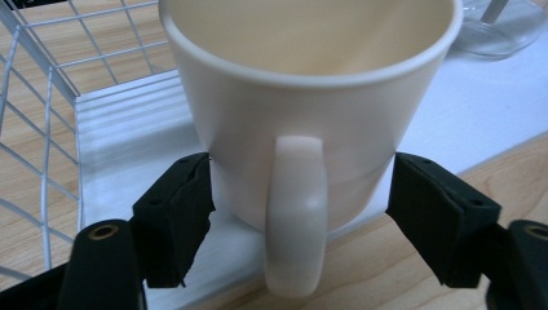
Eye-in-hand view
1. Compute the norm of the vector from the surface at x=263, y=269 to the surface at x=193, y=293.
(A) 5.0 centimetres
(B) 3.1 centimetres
B
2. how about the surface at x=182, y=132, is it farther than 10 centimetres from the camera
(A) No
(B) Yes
B
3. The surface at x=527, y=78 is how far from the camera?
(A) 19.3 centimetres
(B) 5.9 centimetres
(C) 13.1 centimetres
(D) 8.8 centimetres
A
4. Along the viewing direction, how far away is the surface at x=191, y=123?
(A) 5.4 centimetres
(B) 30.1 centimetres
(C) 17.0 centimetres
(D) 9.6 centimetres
C
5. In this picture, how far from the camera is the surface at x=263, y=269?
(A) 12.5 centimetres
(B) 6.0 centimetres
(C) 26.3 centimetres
A
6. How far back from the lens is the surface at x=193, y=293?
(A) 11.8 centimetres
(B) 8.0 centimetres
A
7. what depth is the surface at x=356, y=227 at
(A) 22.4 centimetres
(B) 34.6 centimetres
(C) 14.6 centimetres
C
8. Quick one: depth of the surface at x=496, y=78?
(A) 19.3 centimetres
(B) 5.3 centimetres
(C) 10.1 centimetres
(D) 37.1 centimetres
A
